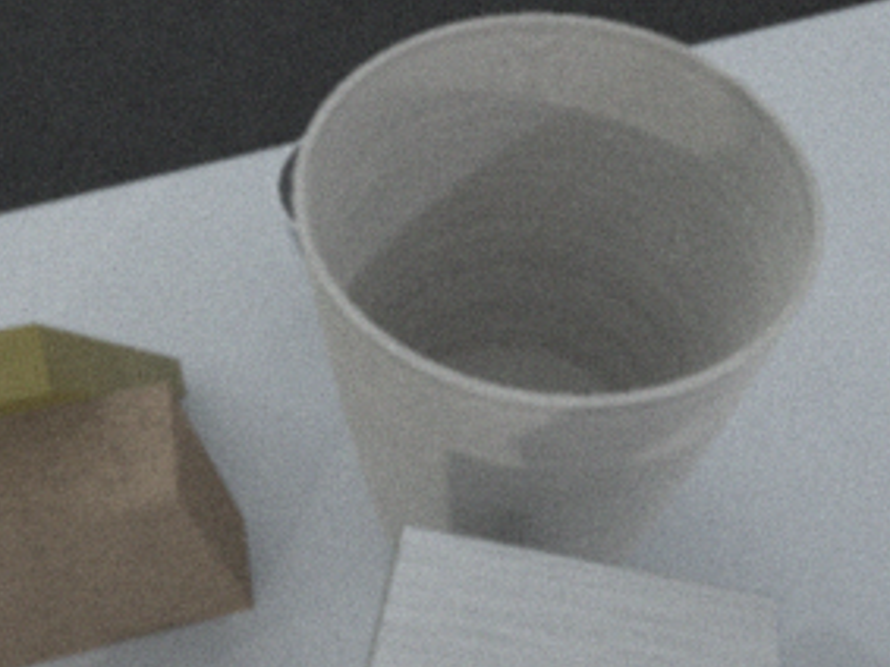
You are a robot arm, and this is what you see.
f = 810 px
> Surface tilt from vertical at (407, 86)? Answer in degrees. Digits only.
0
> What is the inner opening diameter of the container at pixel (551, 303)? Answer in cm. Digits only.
10.5
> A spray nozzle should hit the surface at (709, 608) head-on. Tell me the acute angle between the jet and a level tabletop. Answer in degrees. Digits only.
90
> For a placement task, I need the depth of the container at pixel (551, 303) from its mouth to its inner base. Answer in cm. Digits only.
14.1
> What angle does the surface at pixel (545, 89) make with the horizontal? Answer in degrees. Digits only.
90
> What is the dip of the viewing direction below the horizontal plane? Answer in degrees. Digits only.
56
